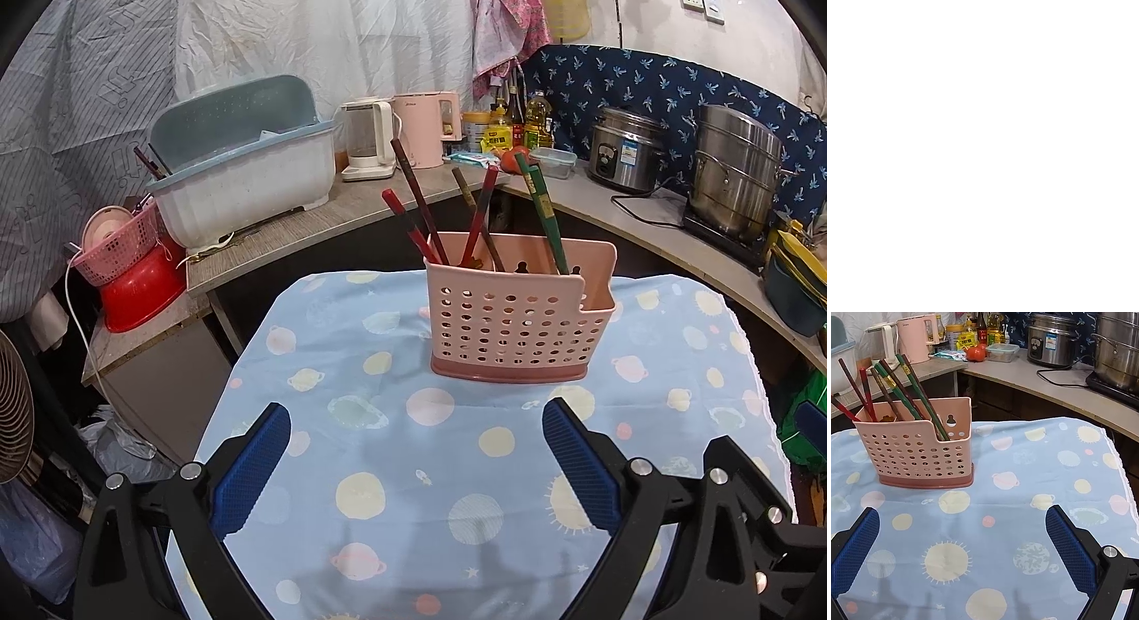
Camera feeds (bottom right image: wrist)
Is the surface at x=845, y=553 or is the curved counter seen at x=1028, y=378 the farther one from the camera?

the curved counter seen at x=1028, y=378

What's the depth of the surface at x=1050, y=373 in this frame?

81.5 cm

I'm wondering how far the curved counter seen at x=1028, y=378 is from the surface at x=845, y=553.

80.6 cm

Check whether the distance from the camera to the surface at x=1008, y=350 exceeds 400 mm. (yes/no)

yes

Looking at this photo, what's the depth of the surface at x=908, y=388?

67.4 cm

